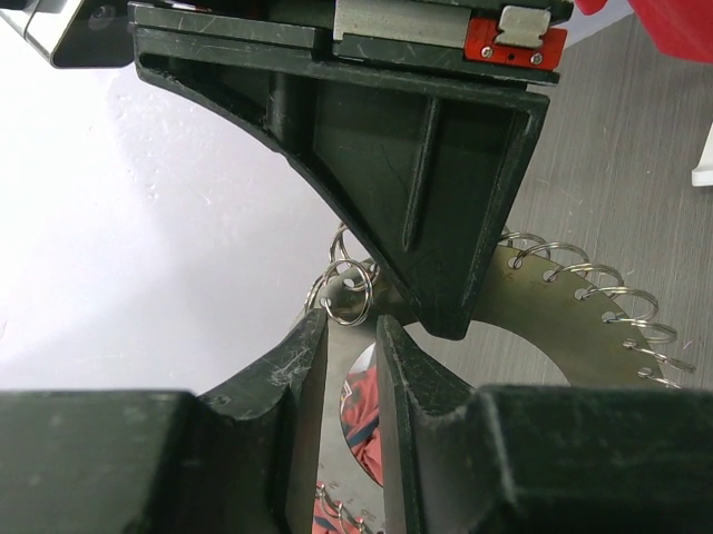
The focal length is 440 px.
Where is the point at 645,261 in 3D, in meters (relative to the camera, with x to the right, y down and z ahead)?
(0.300, -0.008, 0.449)

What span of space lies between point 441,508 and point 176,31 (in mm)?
109

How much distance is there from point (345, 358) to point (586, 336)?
0.080 metres

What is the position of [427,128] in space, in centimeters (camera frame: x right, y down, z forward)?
(1.7, -3.4, 10.6)

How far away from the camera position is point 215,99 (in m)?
0.109

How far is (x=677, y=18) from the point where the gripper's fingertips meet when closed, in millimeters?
361

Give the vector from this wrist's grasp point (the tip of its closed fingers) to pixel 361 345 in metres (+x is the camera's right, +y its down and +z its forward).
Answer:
(0.004, 0.010, 0.005)

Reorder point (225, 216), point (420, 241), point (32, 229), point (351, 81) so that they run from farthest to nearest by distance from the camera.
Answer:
1. point (225, 216)
2. point (32, 229)
3. point (420, 241)
4. point (351, 81)

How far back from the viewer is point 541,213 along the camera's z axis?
59.5 cm

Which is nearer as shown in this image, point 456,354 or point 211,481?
point 211,481

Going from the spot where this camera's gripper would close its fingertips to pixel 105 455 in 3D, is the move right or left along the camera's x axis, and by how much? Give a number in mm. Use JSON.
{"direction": "left", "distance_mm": 16}

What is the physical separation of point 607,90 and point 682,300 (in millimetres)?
316

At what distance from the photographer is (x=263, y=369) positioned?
0.299 feet

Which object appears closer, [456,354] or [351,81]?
[351,81]

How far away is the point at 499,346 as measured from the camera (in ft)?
1.888

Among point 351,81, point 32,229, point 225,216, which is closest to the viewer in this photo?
point 351,81

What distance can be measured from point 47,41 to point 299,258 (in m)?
0.681

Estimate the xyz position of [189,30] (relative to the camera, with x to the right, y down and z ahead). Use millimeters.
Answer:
(-38, -54, 98)

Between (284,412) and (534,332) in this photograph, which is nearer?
(284,412)

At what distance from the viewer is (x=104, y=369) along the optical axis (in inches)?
25.93

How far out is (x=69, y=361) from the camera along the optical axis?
640mm

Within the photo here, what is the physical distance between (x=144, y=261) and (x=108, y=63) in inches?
23.80

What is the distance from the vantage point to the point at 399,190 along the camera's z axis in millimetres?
118

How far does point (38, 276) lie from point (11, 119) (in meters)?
0.228

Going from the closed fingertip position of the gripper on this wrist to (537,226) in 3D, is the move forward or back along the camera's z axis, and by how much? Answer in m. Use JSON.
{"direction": "forward", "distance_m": 0.445}

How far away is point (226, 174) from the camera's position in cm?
75.0

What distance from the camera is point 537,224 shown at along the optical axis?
0.596 m
